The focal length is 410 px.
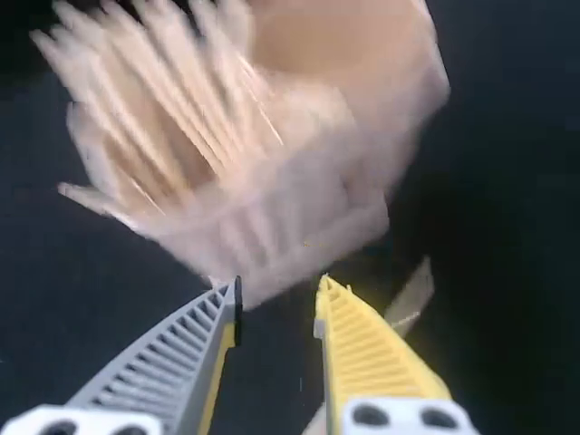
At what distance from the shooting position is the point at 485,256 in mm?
302

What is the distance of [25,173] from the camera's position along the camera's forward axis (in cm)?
38.8

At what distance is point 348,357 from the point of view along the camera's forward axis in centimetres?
9.1

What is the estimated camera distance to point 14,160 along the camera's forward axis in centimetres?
39.6

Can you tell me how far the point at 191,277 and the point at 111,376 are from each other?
0.240m

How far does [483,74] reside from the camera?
0.359 m

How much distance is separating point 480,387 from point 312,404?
108 millimetres

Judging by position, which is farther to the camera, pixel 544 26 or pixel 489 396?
pixel 544 26

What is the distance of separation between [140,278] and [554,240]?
31.1cm

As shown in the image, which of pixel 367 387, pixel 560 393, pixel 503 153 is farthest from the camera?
pixel 503 153

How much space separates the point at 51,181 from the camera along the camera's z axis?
1.247ft

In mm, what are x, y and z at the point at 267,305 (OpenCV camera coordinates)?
(-9, 69, 302)

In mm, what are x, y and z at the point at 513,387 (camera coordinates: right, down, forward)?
(148, 111, 261)

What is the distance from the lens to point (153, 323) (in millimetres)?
307

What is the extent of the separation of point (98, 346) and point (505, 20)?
441 mm

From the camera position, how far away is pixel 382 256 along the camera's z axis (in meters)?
0.304

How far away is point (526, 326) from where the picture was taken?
0.904 feet

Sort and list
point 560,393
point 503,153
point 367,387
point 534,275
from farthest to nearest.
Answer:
point 503,153 → point 534,275 → point 560,393 → point 367,387

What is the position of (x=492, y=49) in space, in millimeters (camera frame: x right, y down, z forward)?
(188, -144, 366)

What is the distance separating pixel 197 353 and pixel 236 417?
210 millimetres

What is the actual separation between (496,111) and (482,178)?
62mm

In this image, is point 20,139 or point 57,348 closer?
point 57,348

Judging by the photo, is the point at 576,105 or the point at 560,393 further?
the point at 576,105
